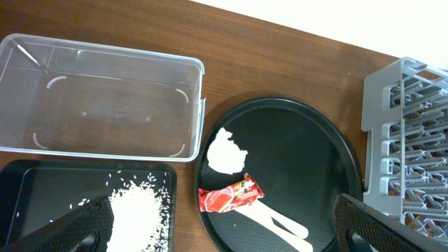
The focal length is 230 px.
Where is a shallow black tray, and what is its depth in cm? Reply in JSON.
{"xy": [42, 189], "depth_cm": 38.6}
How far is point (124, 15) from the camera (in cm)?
51.8
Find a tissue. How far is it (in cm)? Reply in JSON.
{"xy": [225, 150], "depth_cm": 47.2}
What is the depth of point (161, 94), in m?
0.48
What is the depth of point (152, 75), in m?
0.46
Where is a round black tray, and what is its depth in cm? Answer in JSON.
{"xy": [301, 141], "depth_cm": 51.7}
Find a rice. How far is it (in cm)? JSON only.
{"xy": [136, 213], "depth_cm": 40.5}
